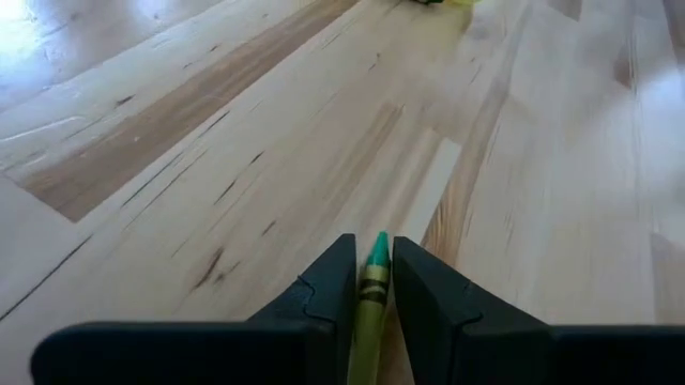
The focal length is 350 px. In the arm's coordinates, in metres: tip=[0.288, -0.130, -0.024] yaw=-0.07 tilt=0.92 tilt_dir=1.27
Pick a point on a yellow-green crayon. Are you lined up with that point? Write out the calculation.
Yellow-green crayon: at (369, 319)
Going straight down, the gripper lands at: (377, 255)
Error right in the picture ~ -0.010 m
Error up in the picture ~ -0.024 m
Picture right, in the arm's axes = (cos(yaw), sin(yaw)) = (cos(-0.07), sin(-0.07)) = (0.998, -0.070)
Picture up, in the arm's axes = (-sin(yaw), cos(yaw)) = (0.070, 0.998)
Move = error right * picture right + error up * picture up = -0.010 * (0.998, -0.070) + (-0.024) * (0.070, 0.998) = (-0.012, -0.023) m
Target = tip + move = (0.288, -0.130) + (-0.012, -0.023) = (0.276, -0.153) m
Distance to move = sqrt((-0.012)**2 + (-0.023)**2) = 0.026 m
Lined up (within 0.02 m)? 0.026 >= 0.02, so no
